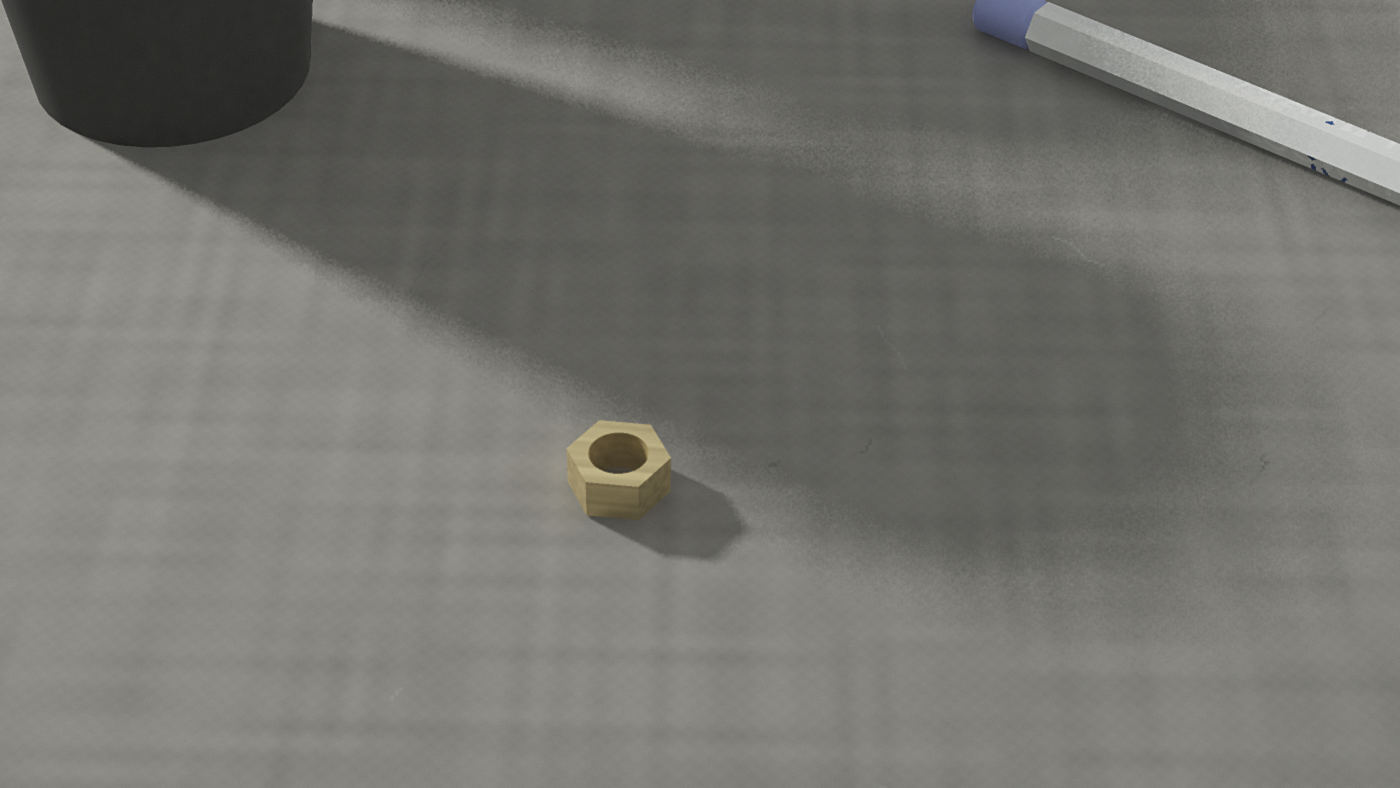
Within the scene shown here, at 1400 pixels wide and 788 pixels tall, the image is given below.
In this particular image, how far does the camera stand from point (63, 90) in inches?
15.64

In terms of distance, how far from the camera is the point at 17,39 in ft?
1.31

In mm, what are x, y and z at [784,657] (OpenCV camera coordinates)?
(11, 35, 318)

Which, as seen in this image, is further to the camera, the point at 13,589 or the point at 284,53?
the point at 284,53

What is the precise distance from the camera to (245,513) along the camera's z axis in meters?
0.34

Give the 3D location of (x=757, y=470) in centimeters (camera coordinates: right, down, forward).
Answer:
(0.8, 1.1, 34.5)

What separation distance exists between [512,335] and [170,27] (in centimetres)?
7.7

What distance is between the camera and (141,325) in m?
0.37

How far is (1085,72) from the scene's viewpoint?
1.376ft

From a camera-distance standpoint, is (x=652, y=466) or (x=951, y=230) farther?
(x=951, y=230)

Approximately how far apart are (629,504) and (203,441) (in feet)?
0.21

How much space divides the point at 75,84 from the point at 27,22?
0.01 metres

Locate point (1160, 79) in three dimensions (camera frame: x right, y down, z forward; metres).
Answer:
(0.078, -0.054, 0.409)

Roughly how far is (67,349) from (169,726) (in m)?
0.08

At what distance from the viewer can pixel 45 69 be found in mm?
396

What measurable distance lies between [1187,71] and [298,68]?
0.15 metres

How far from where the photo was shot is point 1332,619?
1.065 ft

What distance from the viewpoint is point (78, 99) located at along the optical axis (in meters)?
0.40

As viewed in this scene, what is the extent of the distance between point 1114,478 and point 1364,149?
0.09 metres

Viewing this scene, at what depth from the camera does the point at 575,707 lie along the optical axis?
31.1cm

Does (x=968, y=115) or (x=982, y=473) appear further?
(x=968, y=115)
